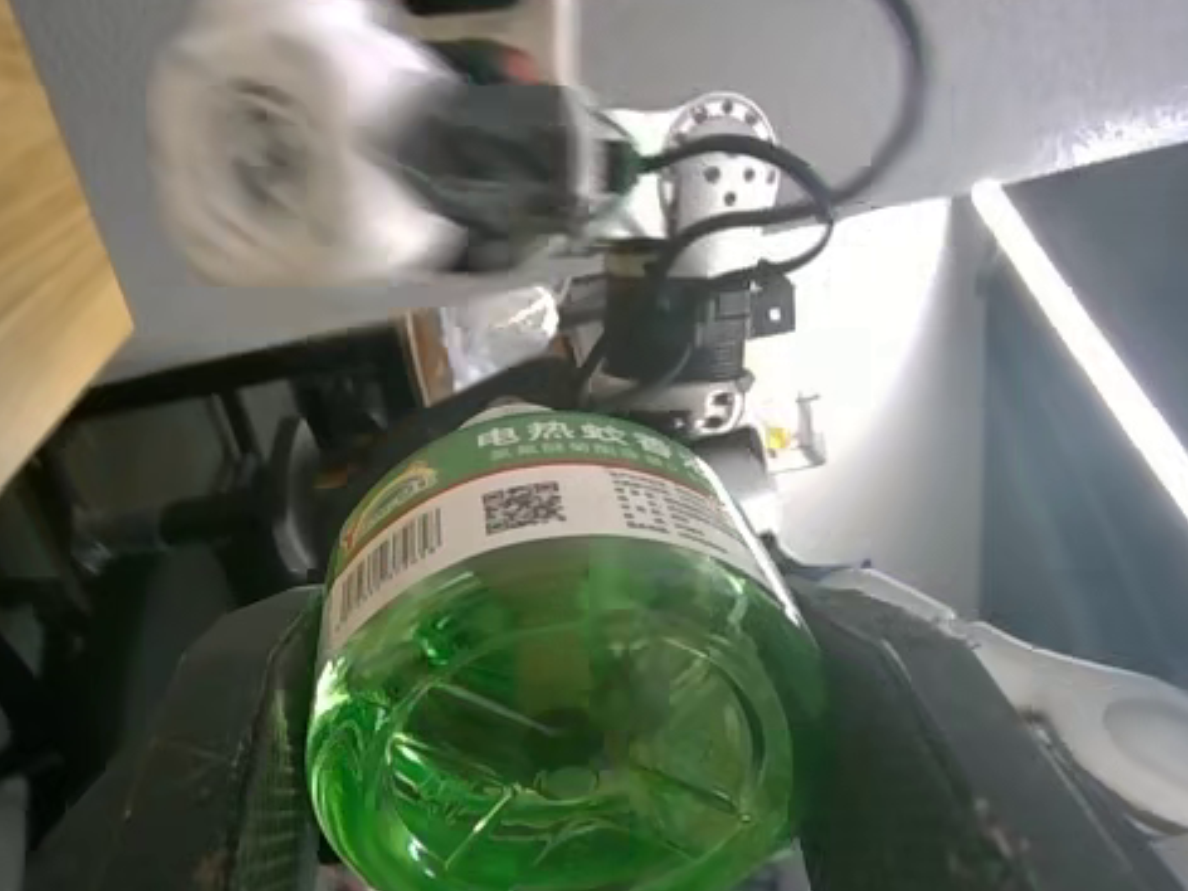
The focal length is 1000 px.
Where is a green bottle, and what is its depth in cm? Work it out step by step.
Position in the image: (572, 706)
Edge pixels: (323, 646), (822, 708)
Size in pixels = sqrt((822 - 323)**2 + (708 - 646)**2) = 503 px
Actual size ~ 4.0 cm
Distance from the camera = focal length * actual size / size in pixels = 1000 * 4.0 / 503 = 8.0 cm
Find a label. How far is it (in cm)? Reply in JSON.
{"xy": [527, 476], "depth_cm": 8.4}
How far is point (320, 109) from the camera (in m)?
0.182
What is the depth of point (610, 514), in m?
0.078
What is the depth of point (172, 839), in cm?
6.2
